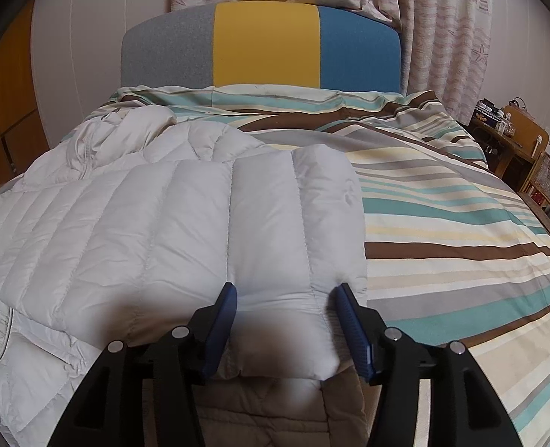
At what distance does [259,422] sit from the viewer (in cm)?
7.7

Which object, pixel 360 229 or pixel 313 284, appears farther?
pixel 360 229

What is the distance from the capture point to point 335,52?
0.67 metres

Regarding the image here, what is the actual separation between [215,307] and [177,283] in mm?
27

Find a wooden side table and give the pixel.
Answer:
(510, 140)

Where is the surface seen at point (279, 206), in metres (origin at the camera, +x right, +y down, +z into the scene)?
(0.003, -0.010, 0.136)

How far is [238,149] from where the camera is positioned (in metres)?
0.20

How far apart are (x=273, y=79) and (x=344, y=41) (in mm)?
327

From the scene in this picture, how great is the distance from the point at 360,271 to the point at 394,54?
1.05 metres

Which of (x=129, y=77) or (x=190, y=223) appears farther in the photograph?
(x=129, y=77)

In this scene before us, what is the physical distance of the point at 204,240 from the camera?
121mm

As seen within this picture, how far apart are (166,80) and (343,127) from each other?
0.72 metres

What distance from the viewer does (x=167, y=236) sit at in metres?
0.12

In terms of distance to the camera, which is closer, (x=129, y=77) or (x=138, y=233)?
(x=138, y=233)

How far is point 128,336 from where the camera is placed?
0.08 metres

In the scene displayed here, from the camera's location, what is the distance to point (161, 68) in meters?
0.63

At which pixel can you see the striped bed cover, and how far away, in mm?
(453,226), 184 mm

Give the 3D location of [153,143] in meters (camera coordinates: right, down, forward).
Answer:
(-0.128, -0.085, 0.210)

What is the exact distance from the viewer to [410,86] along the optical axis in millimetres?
818
